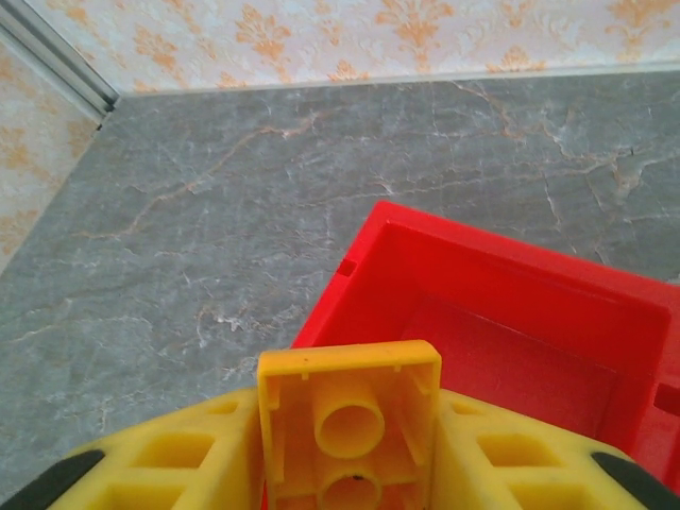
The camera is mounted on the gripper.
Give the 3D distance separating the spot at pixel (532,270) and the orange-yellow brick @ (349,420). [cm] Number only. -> 9.9
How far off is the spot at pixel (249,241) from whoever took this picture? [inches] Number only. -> 12.0
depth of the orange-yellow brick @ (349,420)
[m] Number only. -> 0.077
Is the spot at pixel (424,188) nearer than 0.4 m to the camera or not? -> yes
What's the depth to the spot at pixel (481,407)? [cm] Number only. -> 7.9
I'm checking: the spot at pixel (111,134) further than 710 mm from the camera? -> no
